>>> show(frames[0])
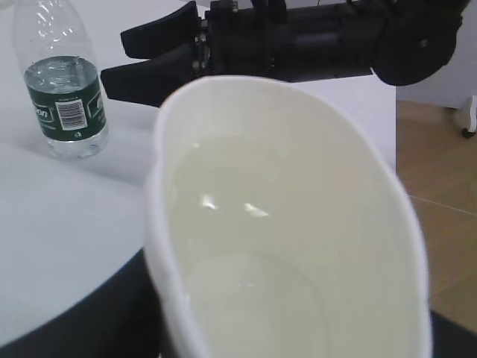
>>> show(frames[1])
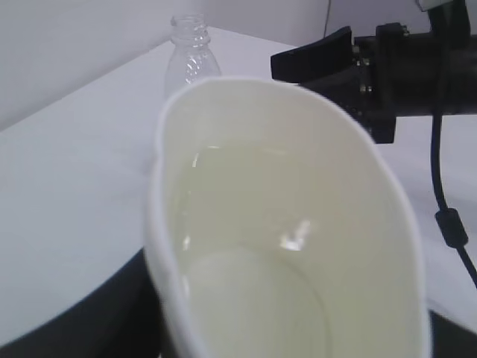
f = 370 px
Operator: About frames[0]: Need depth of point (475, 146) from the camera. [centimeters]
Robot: 179.7
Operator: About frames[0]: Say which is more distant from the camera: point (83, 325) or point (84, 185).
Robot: point (84, 185)
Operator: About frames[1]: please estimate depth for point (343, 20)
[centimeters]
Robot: 150.5
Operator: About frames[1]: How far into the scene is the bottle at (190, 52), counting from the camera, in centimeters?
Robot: 31.3
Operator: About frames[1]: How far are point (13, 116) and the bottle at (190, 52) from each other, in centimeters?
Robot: 32.9
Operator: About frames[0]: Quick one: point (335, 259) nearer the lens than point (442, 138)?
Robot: yes
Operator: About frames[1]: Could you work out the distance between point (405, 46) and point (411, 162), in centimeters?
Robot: 24.3
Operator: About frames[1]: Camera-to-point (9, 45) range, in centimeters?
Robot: 45.7
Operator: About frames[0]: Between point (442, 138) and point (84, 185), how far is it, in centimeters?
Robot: 186.2
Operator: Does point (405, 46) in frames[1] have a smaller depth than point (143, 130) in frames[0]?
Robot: yes
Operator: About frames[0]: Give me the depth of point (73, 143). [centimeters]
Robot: 34.3
